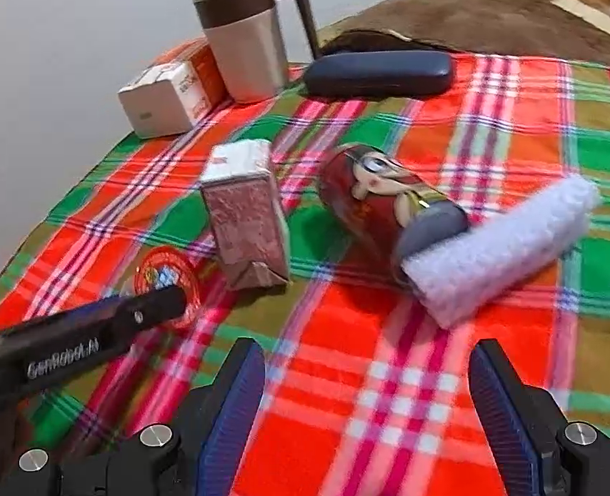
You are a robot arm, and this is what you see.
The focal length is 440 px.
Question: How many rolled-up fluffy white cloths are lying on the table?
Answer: There is one rolled-up fluffy white cloth.

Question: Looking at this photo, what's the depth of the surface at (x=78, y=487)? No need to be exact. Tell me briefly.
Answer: 68 mm from the camera.

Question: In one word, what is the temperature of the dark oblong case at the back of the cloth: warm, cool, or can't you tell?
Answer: Unknown

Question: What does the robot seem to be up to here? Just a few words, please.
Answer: Handling objects on a plaid cloth

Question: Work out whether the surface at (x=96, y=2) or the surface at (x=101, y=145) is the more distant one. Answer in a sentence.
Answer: The surface at (x=101, y=145) is farther.

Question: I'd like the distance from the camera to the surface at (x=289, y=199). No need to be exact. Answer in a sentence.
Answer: It's about 318 mm away.

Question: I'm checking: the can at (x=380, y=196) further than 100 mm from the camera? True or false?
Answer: true

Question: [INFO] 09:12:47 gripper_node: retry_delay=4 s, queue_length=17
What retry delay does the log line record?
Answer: The log line records a retry delay of 4 s.

